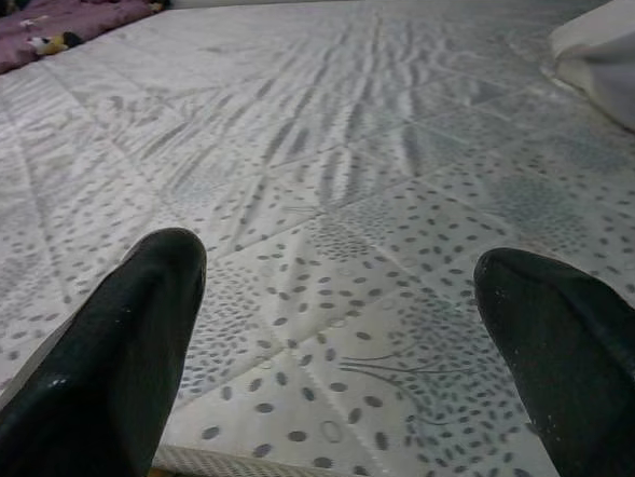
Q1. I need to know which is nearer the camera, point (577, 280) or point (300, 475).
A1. point (577, 280)

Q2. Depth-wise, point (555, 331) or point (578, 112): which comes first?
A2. point (555, 331)

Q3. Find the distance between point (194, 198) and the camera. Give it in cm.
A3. 39.6

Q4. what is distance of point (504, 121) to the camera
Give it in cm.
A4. 49.8

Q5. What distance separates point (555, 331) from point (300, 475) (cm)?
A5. 15.7

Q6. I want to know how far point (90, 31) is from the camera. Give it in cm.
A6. 107.6

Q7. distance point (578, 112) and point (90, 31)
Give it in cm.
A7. 110.5

